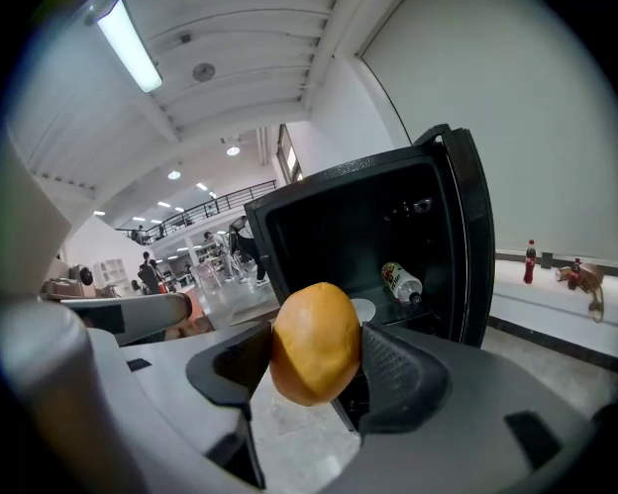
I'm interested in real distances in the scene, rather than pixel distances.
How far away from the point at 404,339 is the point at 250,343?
0.257 ft

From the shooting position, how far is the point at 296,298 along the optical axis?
10.0cm

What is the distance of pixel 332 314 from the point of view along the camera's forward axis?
88 mm

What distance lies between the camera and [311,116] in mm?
2001

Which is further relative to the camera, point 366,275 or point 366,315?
point 366,275

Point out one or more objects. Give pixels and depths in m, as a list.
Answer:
- bottle [400,282]: 0.380 m

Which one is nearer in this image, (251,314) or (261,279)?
(251,314)

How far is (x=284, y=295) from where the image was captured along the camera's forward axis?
297 millimetres

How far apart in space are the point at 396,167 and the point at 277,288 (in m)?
0.318

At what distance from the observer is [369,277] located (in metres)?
0.569

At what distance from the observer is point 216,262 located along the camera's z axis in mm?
3946

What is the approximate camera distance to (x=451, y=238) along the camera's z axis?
0.212 metres

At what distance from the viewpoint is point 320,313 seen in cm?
8.7

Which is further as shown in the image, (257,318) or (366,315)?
(257,318)

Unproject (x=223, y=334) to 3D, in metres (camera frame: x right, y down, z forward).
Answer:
(-0.043, 0.044, 0.064)

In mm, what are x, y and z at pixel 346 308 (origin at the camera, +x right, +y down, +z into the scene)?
(25, 41, 94)

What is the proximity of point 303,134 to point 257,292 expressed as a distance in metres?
3.145

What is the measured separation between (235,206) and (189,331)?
4886 millimetres
